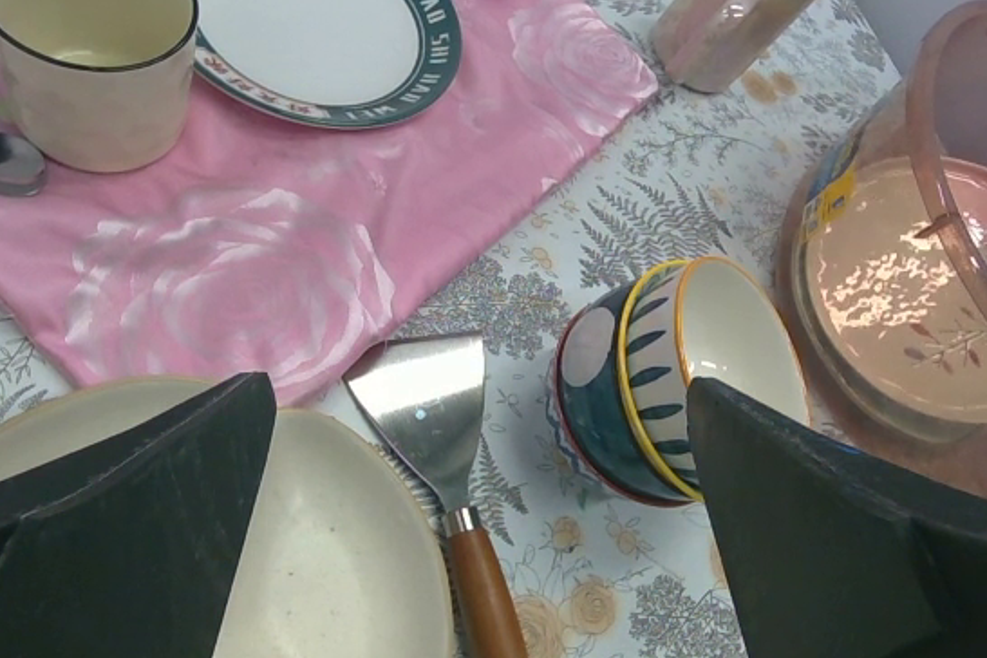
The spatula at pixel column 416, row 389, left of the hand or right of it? Left
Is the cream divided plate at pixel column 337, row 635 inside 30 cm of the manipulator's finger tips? Yes
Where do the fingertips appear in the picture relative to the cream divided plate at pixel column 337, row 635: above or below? Above
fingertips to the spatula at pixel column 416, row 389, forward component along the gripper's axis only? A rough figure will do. 13 cm
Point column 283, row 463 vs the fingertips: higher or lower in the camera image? Lower
